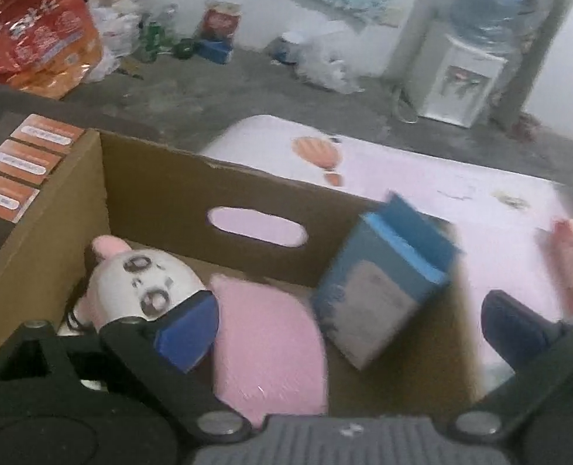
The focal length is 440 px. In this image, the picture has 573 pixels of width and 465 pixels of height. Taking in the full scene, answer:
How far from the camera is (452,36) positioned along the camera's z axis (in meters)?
1.447

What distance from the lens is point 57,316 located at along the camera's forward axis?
28.7 centimetres

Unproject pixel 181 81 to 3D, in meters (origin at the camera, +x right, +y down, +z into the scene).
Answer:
(-0.384, -0.522, 1.461)

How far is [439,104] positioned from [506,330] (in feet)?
5.583

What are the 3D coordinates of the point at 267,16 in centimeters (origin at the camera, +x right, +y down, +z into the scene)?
(-9.7, -85.9, 160.6)

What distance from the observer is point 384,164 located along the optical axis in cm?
58.6

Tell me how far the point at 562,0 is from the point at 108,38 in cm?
175.3

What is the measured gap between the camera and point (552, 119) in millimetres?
1801

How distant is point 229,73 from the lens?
5.148 ft

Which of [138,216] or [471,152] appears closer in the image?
[138,216]

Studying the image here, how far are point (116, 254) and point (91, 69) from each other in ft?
4.076

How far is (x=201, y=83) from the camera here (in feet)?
4.863

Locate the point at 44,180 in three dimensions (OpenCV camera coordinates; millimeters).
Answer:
(-293, -54, 466)

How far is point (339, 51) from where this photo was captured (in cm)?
171.1

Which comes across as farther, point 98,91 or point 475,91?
point 475,91

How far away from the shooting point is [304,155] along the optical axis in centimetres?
56.3

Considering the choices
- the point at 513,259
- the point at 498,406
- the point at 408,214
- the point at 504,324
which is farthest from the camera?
the point at 513,259

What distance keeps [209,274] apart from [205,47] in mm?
1451

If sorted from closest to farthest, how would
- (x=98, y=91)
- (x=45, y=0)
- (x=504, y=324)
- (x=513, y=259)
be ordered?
(x=504, y=324), (x=513, y=259), (x=45, y=0), (x=98, y=91)

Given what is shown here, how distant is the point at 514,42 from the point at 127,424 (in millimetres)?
1827

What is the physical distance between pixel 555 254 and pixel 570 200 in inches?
6.97

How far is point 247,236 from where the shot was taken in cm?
36.6

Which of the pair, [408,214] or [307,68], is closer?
[408,214]
